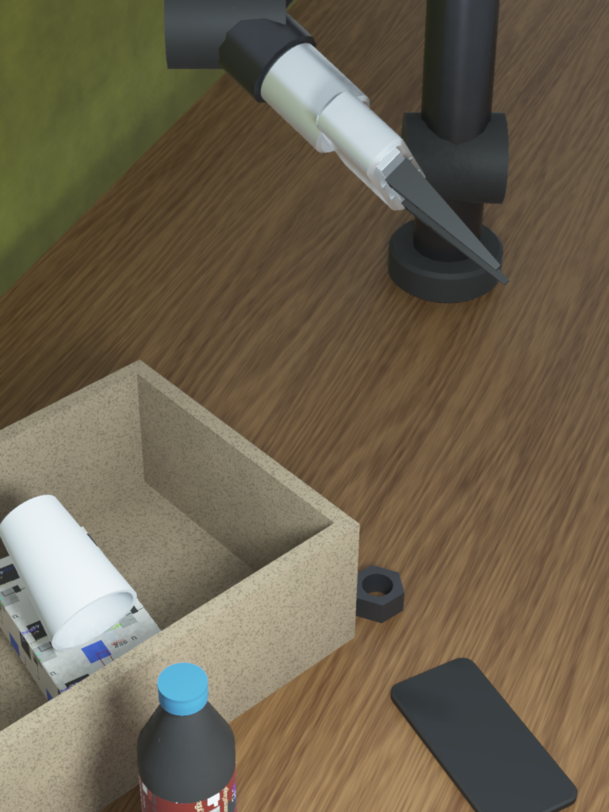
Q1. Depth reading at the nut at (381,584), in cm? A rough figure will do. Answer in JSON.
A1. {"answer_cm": 128}

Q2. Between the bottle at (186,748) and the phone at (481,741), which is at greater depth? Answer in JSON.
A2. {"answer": "phone"}

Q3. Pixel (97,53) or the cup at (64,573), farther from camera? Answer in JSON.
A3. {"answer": "pixel (97,53)"}

